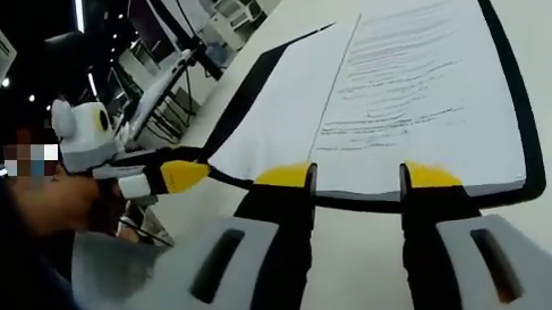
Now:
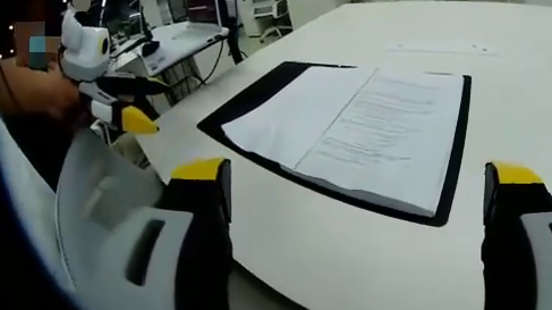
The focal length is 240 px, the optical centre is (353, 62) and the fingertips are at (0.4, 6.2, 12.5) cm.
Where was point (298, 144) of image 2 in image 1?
[294, 149]
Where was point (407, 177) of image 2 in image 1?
[461, 138]
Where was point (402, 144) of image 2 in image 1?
[432, 91]
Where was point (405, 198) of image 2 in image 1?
[471, 175]
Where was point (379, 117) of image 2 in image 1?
[384, 67]
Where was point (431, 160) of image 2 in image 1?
[486, 97]
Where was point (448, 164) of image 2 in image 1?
[509, 90]
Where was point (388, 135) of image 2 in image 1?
[406, 86]
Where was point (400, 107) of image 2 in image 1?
[408, 42]
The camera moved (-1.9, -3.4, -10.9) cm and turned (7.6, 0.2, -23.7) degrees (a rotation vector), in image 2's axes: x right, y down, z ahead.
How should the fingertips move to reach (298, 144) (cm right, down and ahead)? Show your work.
Same point in image 1: (294, 149)
Lens distortion: small
Without the rotation = (294, 149) rotated by (-7.6, -0.2, 23.7) degrees = (252, 152)
Parallax in x = 252 − 298 = -46 px
Pixels from centre = 252 − 353 = -101 px
Depth = (focal length × move right − pixels from centre × move ahead) ÷ parallax = (240 × (-1.9) − (-101) × (-10.9)) ÷ (-46) = (-456 − 1100.9) ÷ (-46) = -1556.9 ÷ (-46) = 33.8 cm
Right of the camera ≈ -8.2 cm
Down from the camera ≈ 12.4 cm
From the fingertips = (right, down, depth) − fingertips = (-8.2, 12.4, 33.8) − (0.4, 6.2, 12.5) = (-8.6, 6.2, 21.3) cm
If I closed now, would that point be between the fingertips? no
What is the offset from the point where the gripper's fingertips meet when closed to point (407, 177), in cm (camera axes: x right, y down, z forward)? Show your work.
Same point in image 1: (461, 138)
Lens distortion: too large to triangulate
Estimated depth ≈ 24.8 cm
Right of the camera ≈ 6.2 cm
Down from the camera ≈ 13.2 cm
From the fingertips = (right, down, depth) − fingertips = (6.2, 13.2, 24.8) − (0.4, 6.2, 12.5) = (5.8, 7.0, 12.3) cm
If I closed now, would that point be between the fingertips? no
